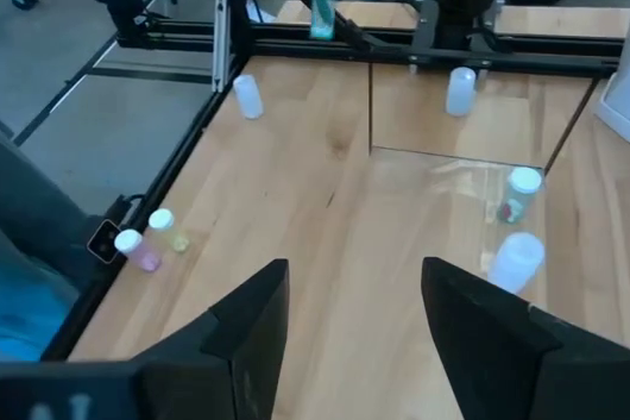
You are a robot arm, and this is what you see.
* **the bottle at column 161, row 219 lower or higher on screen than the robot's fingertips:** Higher.
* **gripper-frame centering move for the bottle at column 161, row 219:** 198 millimeters to the left, 108 millimeters down.
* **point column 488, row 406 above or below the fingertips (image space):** Below.
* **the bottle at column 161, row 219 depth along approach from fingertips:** 308 millimeters.
